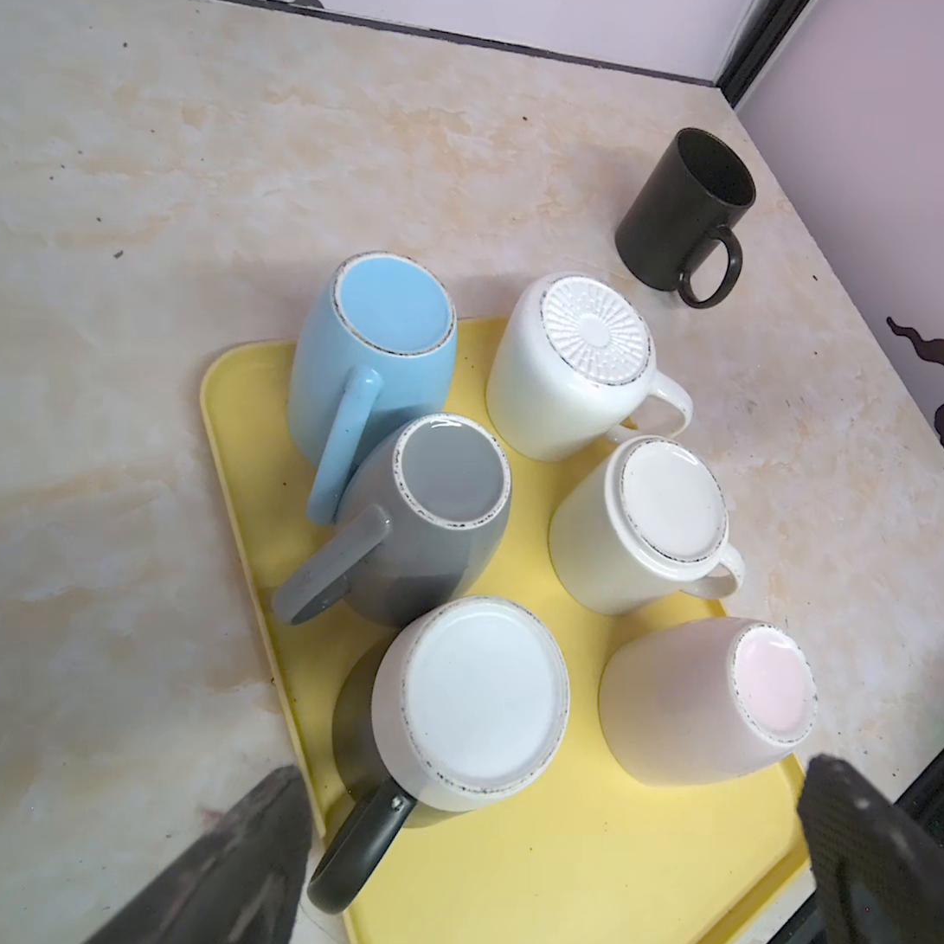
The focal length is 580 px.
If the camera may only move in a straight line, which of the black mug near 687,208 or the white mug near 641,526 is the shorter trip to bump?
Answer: the white mug
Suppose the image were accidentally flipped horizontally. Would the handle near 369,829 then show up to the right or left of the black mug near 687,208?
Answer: right
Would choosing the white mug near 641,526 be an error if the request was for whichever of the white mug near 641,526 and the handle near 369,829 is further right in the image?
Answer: no
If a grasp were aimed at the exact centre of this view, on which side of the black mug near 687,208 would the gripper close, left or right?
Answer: left
